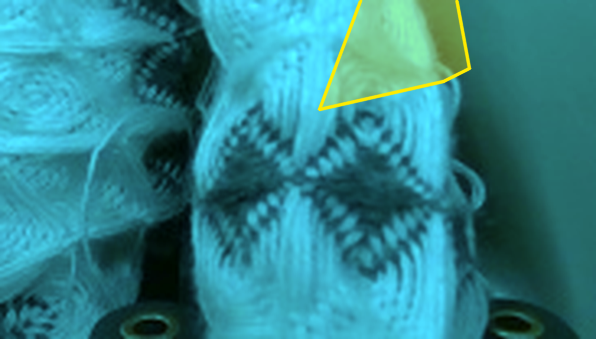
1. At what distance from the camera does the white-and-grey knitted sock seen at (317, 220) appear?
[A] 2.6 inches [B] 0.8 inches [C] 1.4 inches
[A]
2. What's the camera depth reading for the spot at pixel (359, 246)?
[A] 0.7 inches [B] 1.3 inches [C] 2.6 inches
[C]
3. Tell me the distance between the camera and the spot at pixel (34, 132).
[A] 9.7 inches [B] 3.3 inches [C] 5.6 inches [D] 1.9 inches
[B]
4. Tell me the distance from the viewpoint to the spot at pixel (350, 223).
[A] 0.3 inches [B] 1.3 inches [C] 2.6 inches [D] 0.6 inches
[C]
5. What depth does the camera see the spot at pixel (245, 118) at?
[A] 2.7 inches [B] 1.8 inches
[A]
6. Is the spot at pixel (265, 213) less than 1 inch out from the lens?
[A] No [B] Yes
[A]
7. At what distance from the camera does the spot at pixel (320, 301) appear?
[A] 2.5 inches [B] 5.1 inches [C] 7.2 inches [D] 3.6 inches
[A]
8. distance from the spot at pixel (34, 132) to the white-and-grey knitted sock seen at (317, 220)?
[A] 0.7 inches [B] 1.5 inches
[B]
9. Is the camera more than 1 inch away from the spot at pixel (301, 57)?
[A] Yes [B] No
[A]
